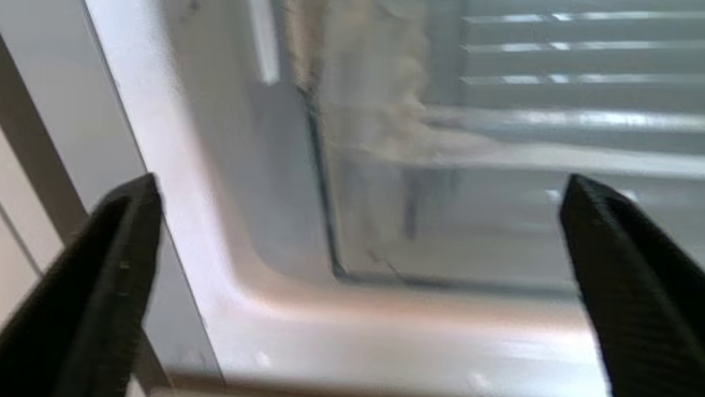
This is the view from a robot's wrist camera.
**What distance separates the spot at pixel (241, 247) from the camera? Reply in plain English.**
The spot at pixel (241, 247) lies at roughly 24.0 cm from the camera.

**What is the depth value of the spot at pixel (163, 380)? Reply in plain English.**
Along the camera's viewing axis, the spot at pixel (163, 380) is 29.3 cm out.

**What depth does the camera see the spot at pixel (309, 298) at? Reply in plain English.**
Measured from the camera, the spot at pixel (309, 298) is 25.4 cm away.

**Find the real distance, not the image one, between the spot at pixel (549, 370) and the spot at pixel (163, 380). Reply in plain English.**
Straight-line distance, the spot at pixel (549, 370) to the spot at pixel (163, 380): 15.7 cm.

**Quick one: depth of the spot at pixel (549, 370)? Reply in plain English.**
Looking through the camera, the spot at pixel (549, 370) is about 25.7 cm away.

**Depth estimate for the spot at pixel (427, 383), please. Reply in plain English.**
The z-distance from the camera to the spot at pixel (427, 383) is 26.9 cm.

